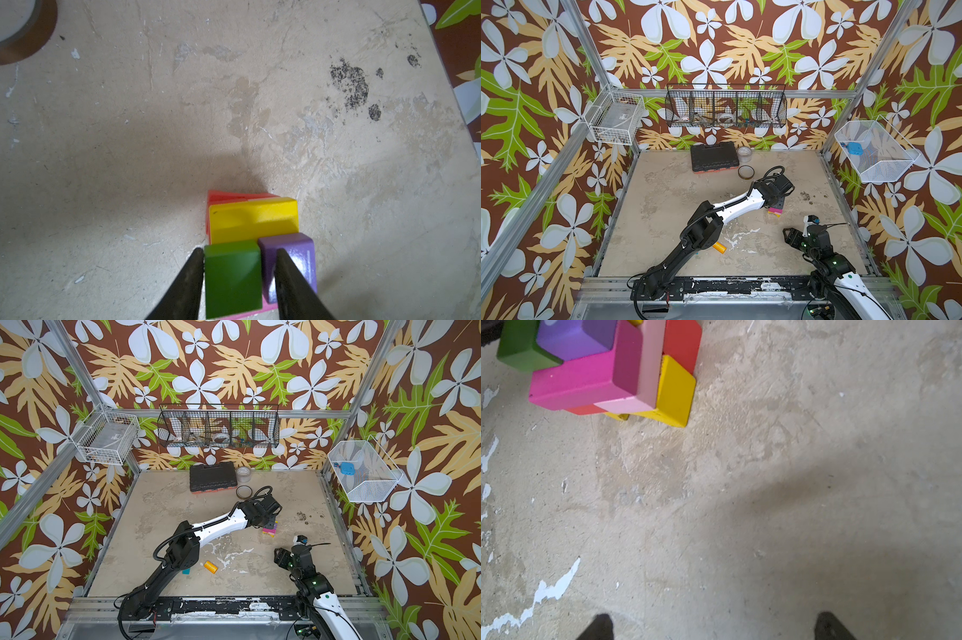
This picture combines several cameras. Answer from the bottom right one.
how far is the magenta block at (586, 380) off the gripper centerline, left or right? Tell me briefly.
52 mm left, approximately.

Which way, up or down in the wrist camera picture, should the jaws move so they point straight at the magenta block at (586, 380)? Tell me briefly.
I'd say up.

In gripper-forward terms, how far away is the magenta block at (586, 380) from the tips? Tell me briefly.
Estimated 66 mm.

